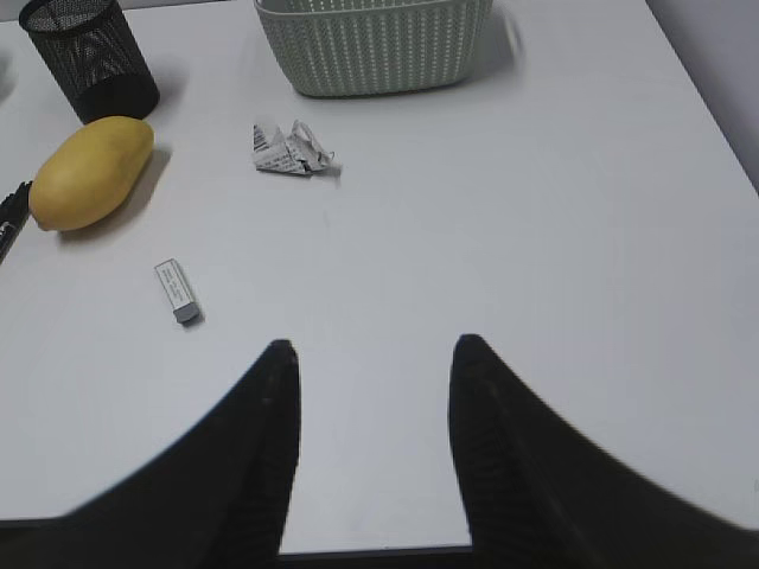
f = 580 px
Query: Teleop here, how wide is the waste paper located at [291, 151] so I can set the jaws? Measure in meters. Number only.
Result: 0.042
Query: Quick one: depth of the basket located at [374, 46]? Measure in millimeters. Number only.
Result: 465
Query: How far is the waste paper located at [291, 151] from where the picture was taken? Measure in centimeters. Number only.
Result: 47.3
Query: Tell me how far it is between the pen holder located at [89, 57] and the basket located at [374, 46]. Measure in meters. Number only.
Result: 0.228
